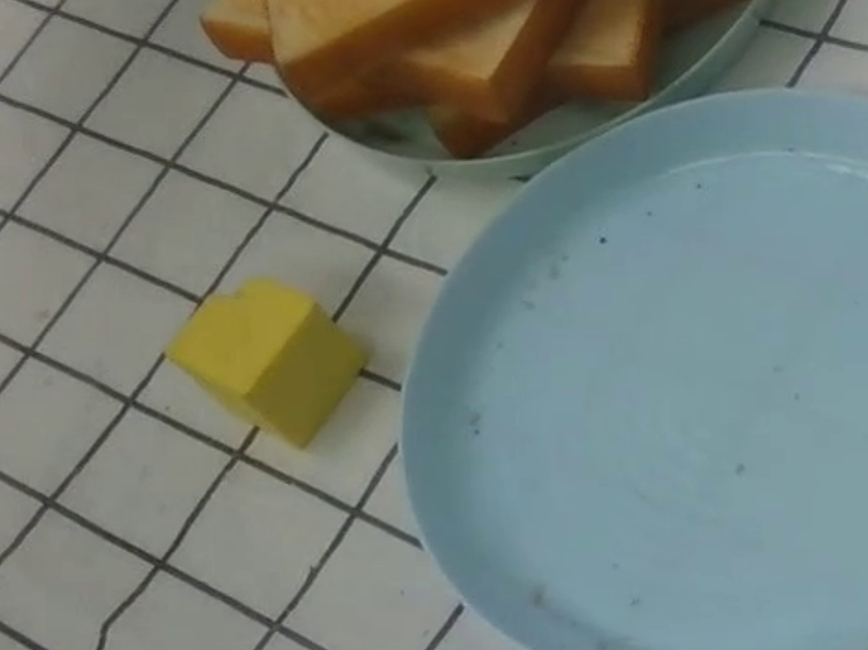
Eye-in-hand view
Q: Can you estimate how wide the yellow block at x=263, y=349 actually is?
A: About 4.8 cm.
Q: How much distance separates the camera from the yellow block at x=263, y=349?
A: Around 48.5 cm.
